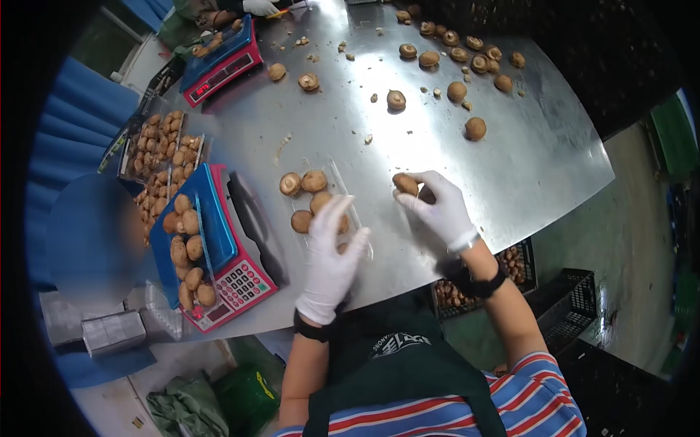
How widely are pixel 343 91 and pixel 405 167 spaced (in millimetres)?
239

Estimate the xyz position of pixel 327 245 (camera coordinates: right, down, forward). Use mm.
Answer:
(-47, 28, 269)

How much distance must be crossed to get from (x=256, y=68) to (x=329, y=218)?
592 millimetres

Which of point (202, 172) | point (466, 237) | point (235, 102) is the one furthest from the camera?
point (235, 102)

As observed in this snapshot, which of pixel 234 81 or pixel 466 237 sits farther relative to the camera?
pixel 234 81

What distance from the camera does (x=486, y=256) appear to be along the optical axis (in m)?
0.291

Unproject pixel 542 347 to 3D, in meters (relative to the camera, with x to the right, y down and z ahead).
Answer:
(0.281, 0.201, 0.231)

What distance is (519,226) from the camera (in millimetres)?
386

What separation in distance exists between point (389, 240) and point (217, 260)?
1.072 ft

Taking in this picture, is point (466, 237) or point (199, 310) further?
point (199, 310)

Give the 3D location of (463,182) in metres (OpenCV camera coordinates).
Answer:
(0.193, -0.078, 0.411)

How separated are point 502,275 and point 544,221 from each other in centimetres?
23.2

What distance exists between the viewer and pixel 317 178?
413 millimetres

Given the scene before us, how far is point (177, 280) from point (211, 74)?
23.33 inches

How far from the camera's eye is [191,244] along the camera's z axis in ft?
1.015

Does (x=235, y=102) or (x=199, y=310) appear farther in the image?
(x=235, y=102)

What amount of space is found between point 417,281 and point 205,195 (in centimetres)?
44.2

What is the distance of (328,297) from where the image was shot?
261 millimetres

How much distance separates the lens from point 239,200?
1.472 feet

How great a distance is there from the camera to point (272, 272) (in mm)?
428

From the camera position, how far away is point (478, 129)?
386 millimetres

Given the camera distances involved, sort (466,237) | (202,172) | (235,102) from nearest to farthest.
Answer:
(466,237) < (202,172) < (235,102)

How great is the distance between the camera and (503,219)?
0.392m
